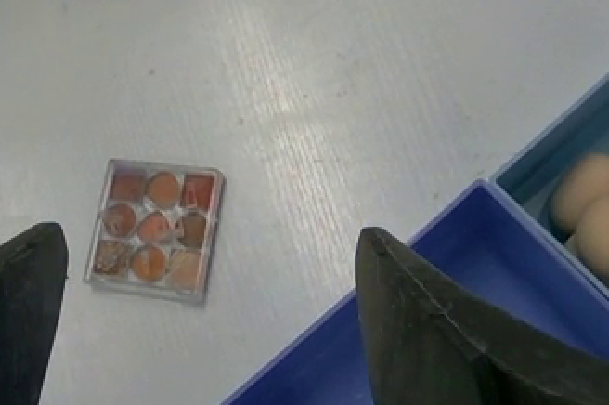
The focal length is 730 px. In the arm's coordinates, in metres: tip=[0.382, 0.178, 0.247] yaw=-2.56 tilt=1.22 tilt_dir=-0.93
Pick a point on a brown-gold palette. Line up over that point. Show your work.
Brown-gold palette: at (158, 210)
Spot straight below the gripper: (293, 327)
Gap right in the picture ~ -0.080 m
Gap up in the picture ~ 0.071 m
Picture right, in the arm's axes = (cos(yaw), sin(yaw)) = (cos(-2.56), sin(-2.56)) = (-0.836, -0.549)
Picture up, in the arm's axes = (-sin(yaw), cos(yaw)) = (0.549, -0.836)
Move = gap right * picture right + gap up * picture up = -0.080 * (-0.836, -0.549) + 0.071 * (0.549, -0.836) = (0.106, -0.015) m
Goal = tip + move = (0.382, 0.178) + (0.106, -0.015) = (0.488, 0.163) m
Distance to move = sqrt(0.106**2 + (-0.015)**2) = 0.107 m
Lined up to begin with (within 0.02 m)? 0.107 >= 0.02, so no
